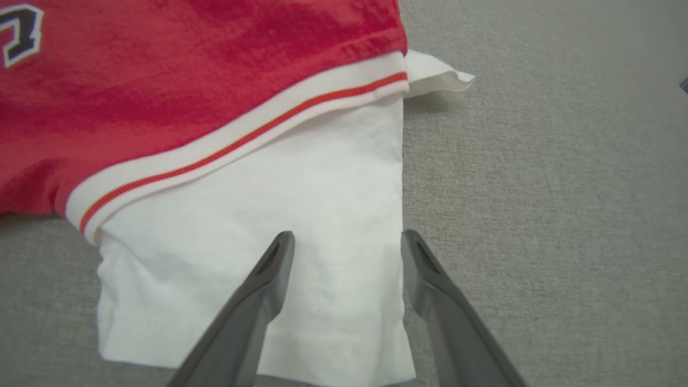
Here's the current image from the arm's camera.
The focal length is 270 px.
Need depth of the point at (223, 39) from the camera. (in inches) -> 4.5 in
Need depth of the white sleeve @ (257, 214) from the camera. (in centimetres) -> 11.2 cm
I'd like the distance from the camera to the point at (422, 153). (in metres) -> 0.141 m
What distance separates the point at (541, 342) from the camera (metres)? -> 0.108 m
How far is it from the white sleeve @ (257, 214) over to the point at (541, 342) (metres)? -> 0.131 m
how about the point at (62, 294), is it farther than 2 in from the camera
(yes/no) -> Yes
